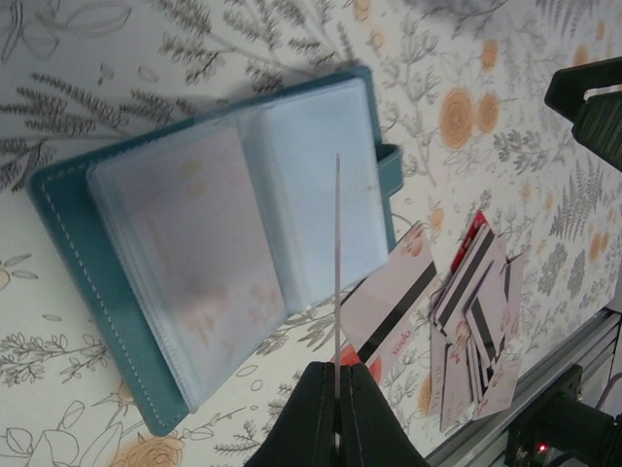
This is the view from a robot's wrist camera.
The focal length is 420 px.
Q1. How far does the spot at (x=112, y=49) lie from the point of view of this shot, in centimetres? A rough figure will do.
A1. That's 14 cm.

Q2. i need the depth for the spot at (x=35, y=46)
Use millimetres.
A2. I'd estimate 126 mm.

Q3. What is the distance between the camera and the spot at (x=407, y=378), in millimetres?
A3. I'd say 296 mm.

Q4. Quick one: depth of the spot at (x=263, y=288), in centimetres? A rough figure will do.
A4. Estimated at 18 cm.

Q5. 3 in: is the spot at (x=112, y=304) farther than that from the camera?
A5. Yes.

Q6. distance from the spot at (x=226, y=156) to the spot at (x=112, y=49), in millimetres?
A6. Around 50 mm.

